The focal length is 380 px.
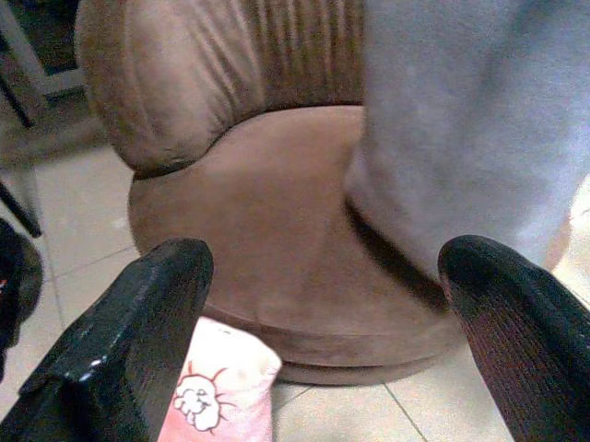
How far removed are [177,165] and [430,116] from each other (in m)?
0.483

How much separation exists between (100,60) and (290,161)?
339 mm

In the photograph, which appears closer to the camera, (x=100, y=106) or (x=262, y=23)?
(x=100, y=106)

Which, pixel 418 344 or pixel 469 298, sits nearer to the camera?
pixel 469 298

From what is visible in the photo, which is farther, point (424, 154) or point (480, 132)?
point (424, 154)

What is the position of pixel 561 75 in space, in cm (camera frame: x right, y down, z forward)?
(18.6, -10.3, 26.2)

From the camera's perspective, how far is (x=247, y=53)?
0.745m

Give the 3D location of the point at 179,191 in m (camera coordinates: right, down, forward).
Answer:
(-0.208, -0.054, 0.659)

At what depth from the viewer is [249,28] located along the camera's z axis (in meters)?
0.729

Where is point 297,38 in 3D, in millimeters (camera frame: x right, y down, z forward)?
(-1, -375, 763)

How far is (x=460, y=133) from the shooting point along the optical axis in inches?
13.19

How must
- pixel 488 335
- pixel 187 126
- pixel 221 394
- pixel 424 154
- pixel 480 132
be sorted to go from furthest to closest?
1. pixel 187 126
2. pixel 221 394
3. pixel 424 154
4. pixel 480 132
5. pixel 488 335

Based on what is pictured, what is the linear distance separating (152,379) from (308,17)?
81.1cm

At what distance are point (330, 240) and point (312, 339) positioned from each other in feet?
0.481

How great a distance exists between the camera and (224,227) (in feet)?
1.944

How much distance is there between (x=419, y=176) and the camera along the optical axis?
0.392m

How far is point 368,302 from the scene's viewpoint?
53.4 cm

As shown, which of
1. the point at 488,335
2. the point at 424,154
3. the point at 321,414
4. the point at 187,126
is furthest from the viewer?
the point at 321,414

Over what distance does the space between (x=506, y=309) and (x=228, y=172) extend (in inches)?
25.09

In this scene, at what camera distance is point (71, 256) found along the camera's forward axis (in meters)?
1.054

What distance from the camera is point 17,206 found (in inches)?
40.49

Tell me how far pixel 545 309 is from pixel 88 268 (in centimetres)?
114.9

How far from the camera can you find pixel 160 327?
71 mm
